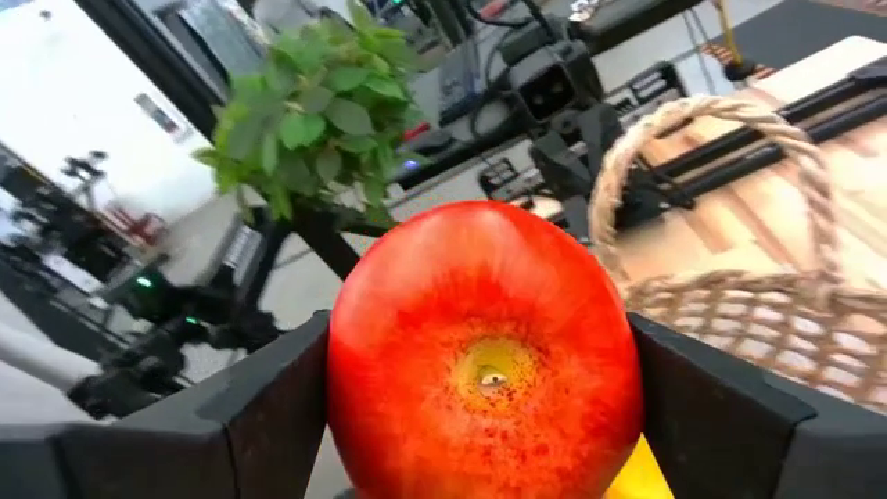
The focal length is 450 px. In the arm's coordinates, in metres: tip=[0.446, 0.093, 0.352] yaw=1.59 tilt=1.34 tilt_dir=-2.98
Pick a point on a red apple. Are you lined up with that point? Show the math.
Red apple: pixel (485, 408)
Spot straight below the gripper: (486, 329)
Gap right in the picture ≈ 0.002 m
Gap up in the picture ≈ -0.026 m
Picture right, in the arm's axes = (cos(yaw), sin(yaw)) = (cos(1.59), sin(1.59)) = (-0.019, 1.000)
Picture up, in the arm's axes = (-sin(yaw), cos(yaw)) = (-1.000, -0.019)
Move = gap right × picture right + gap up × picture up = 0.002 × (-0.019, 1.000) + (-0.026) × (-1.000, -0.019) = (0.026, 0.002) m
Target = tip + move = (0.446, 0.093) + (0.026, 0.002) = (0.472, 0.095) m
Length of the move = √(0.026² + 0.002²) = 0.026 m
Lined up (within 0.02 m)? 0.026 ≥ 0.02, so no
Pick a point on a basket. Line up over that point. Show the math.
Basket: pixel (798, 323)
Spot straight below the gripper: (486, 329)
Gap right in the picture ≈ 0.125 m
Gap up in the picture ≈ 0.131 m
Picture right, in the arm's axes = (cos(yaw), sin(yaw)) = (cos(1.59), sin(1.59)) = (-0.019, 1.000)
Picture up, in the arm's axes = (-sin(yaw), cos(yaw)) = (-1.000, -0.019)
Move = gap right × picture right + gap up × picture up = 0.125 × (-0.019, 1.000) + 0.131 × (-1.000, -0.019) = (-0.133, 0.123) m
Target = tip + move = (0.446, 0.093) + (-0.133, 0.123) = (0.313, 0.216) m
Length of the move = √((-0.133)² + 0.123²) = 0.181 m
Lined up before moving (within 0.02 m)? 0.181 ≥ 0.02, so no
